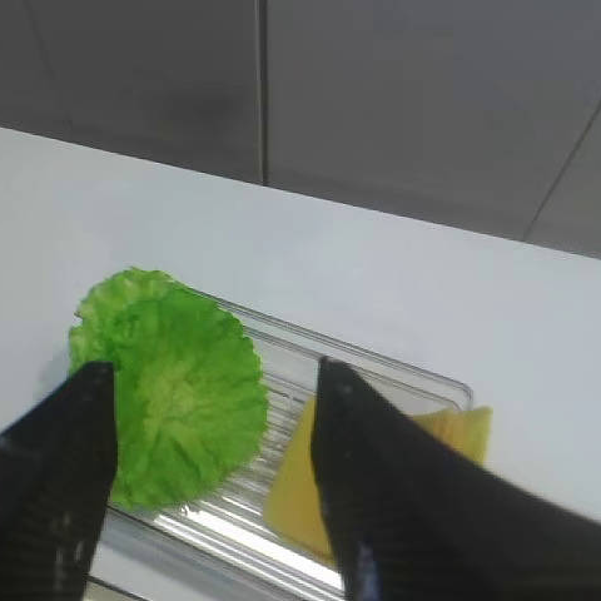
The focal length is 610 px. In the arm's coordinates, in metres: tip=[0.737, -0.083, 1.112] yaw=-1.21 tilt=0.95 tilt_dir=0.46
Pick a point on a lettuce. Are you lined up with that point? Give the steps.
Lettuce: at (169, 387)
Where the gripper would land if lowered straight down: (276, 577)
Offset right in the picture ≈ -0.054 m
Offset up in the picture ≈ 0.092 m
Picture right, in the arm's axes = (cos(yaw), sin(yaw)) = (cos(-1.21), sin(-1.21)) = (0.353, -0.936)
Picture up, in the arm's axes = (-sin(yaw), cos(yaw)) = (0.936, 0.353)
Move = offset right * picture right + offset up * picture up = -0.054 * (0.353, -0.936) + 0.092 * (0.936, 0.353) = (0.067, 0.083) m
Goal = tip + move = (0.737, -0.083) + (0.067, 0.083) = (0.804, 0.000) m
Length of the move = sqrt(0.067^2 + 0.083^2) = 0.107 m
Lined up (within 0.02 m)? 0.107 >= 0.02, so no
